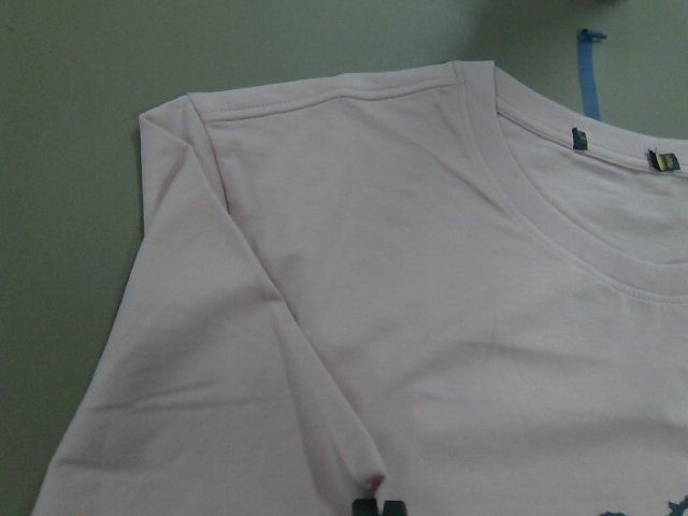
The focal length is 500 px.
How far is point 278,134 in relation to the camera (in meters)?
0.219

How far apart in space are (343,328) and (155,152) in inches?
4.12

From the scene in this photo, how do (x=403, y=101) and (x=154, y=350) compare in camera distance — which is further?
(x=403, y=101)

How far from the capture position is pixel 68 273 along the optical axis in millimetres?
182

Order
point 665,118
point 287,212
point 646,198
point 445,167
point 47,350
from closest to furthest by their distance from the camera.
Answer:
point 47,350
point 287,212
point 445,167
point 646,198
point 665,118

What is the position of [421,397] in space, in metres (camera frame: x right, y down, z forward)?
(0.030, 0.054, 0.197)

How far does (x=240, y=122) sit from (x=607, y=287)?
0.184 m

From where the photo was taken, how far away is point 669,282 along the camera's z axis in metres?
0.243

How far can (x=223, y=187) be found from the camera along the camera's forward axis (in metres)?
0.207

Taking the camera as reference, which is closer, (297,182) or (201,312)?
(201,312)

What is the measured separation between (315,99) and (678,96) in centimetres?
21.7

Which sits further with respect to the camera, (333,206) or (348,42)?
(348,42)

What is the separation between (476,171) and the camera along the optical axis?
0.237m

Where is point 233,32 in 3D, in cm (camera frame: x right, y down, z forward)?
(-5.1, -10.5, 23.1)

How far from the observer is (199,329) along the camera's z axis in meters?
0.185

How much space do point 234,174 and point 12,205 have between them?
0.270ft

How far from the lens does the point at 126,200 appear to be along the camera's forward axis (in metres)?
0.195

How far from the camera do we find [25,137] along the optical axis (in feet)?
0.634

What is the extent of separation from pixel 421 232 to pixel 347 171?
1.67 inches

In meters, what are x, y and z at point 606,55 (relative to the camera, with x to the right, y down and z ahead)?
(0.150, -0.118, 0.285)

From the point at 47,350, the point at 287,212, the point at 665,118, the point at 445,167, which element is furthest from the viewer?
the point at 665,118

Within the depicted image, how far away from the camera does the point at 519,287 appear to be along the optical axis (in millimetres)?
223

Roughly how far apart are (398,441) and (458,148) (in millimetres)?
136
